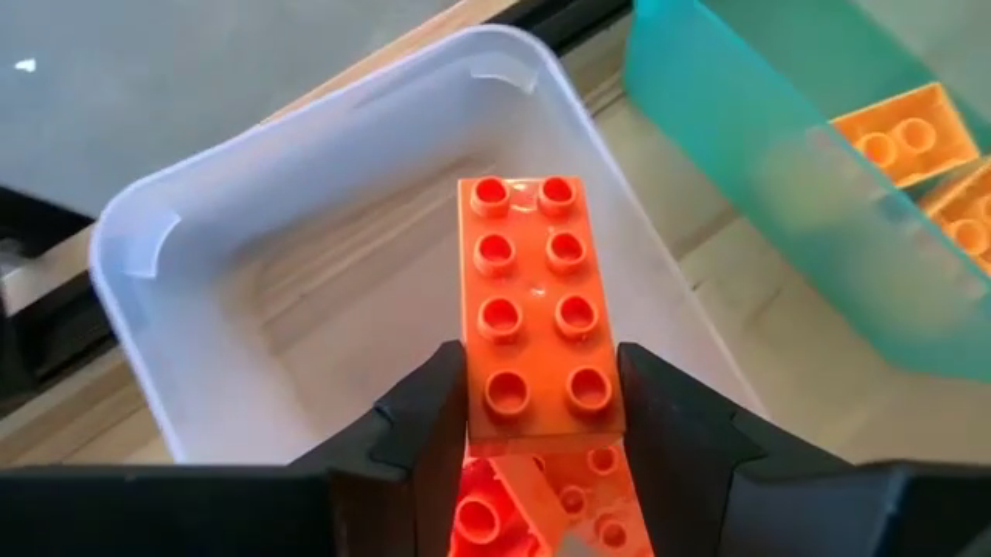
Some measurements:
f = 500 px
in the photo, does the orange-red block at (545, 401) have to go down or up to get to the teal bin at (748, 70)?
up
in the image, relative to the yellow-orange block at (909, 136), is the teal bin at (748, 70) left or right?
left
In image coordinates, is the yellow-orange block at (909, 136) located right or left of the orange-red block at (545, 401)?
right
Going by the picture alone, is the orange-red block at (545, 401) up or down from the yellow-orange block at (909, 136)? One word.
down
